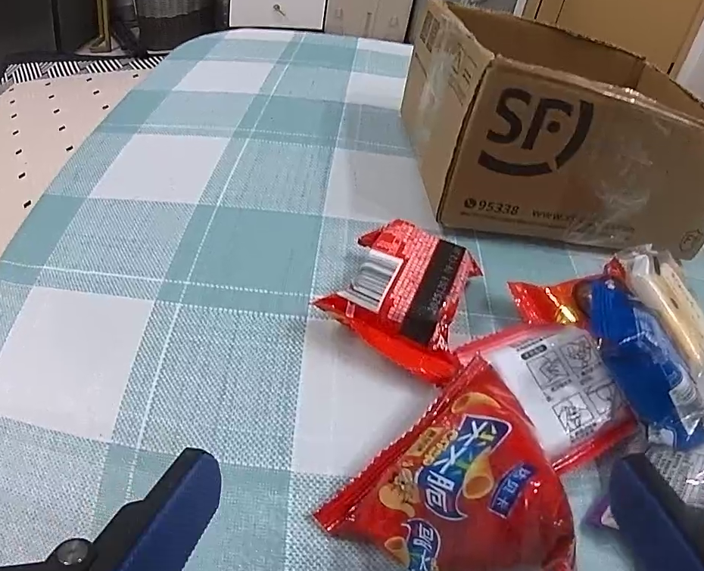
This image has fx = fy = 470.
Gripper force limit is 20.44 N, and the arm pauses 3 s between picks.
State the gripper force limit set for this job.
20.44 N
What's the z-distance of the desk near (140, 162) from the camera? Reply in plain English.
The desk near (140, 162) is at a depth of 34.3 cm.
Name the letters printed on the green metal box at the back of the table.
SF, but the box is brown cardboard
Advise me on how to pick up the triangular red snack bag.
Grip it gently to avoid crushing the contents
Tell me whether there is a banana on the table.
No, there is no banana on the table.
